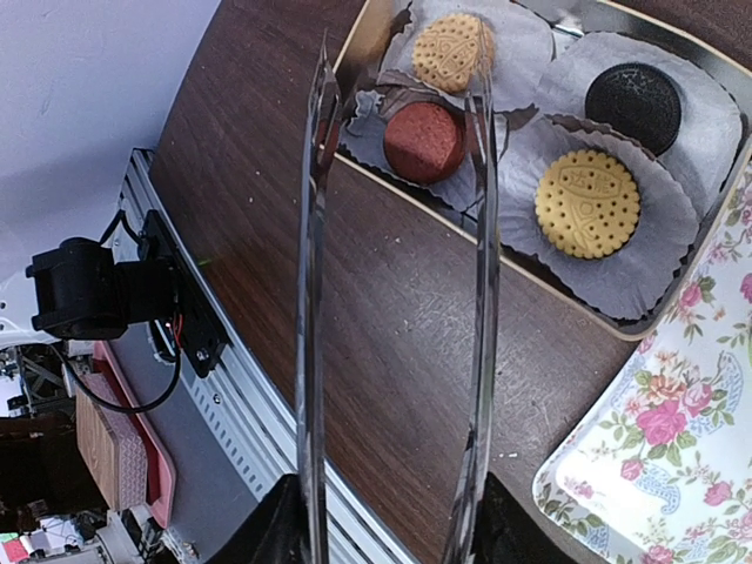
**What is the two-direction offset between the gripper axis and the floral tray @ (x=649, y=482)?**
To line the gripper up with the floral tray @ (x=649, y=482) in its own frame, it should move 14 cm to the right and 7 cm down.

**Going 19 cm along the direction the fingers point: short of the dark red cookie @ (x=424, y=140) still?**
No

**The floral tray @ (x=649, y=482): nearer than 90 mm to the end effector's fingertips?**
No

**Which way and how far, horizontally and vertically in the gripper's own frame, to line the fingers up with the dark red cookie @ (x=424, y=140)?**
Go 2 cm to the right and 7 cm up.

